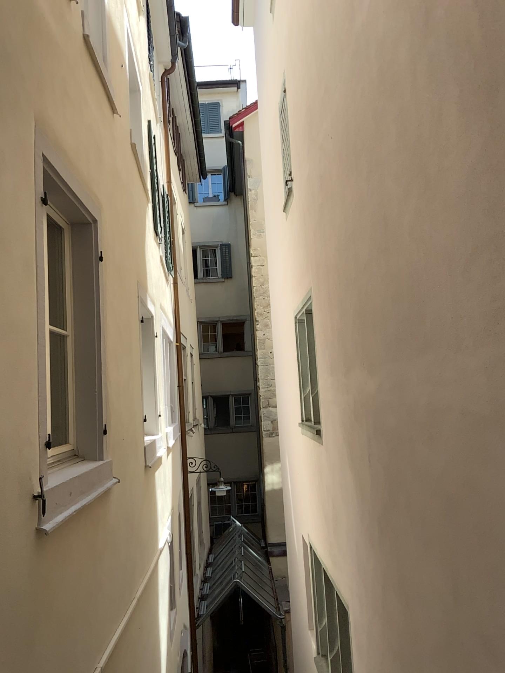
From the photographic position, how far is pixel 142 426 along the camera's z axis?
4.90 metres

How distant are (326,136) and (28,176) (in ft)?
8.23

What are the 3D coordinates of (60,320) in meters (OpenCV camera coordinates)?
(-1.22, -0.09, 3.54)

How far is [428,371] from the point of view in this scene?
231 cm

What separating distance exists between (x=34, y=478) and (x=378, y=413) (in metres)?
1.83

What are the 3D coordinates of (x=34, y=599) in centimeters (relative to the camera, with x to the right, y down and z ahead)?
(-85, 103, 218)

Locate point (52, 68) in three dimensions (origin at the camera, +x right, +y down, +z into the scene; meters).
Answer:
(-0.99, -1.31, 2.75)

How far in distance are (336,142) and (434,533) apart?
2.58m

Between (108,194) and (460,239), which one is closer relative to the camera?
(460,239)

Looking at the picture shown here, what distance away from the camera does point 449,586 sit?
7.10ft

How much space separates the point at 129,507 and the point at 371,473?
5.95 feet

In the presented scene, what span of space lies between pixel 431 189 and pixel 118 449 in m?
2.84

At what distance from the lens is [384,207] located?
2.76 m

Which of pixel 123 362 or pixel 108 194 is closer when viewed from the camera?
pixel 108 194

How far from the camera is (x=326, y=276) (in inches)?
177

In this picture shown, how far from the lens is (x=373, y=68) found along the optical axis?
9.12 feet

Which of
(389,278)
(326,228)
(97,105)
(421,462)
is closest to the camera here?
(421,462)

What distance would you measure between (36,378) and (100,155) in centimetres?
198

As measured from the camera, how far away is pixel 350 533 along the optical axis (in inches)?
159

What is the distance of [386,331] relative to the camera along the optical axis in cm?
290

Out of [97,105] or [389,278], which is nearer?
[389,278]

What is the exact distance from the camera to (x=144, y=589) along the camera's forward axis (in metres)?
4.52

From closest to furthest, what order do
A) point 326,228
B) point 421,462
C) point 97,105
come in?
point 421,462 < point 97,105 < point 326,228
